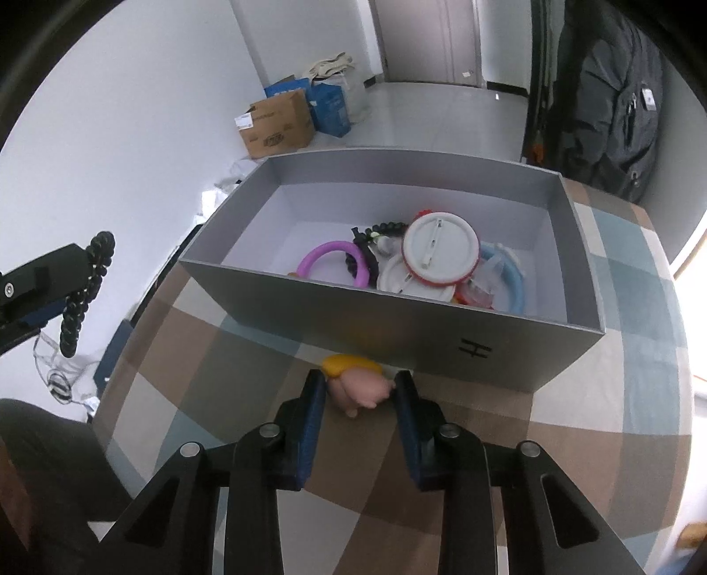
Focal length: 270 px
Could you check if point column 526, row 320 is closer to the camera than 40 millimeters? no
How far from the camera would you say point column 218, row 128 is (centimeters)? about 81.4 centimeters
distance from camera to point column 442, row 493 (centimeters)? about 9.6 centimeters
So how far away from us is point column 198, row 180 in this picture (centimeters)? about 83.5 centimeters
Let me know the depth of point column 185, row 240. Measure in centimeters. about 86.7 centimeters
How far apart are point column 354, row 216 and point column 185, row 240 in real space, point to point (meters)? about 0.973 meters
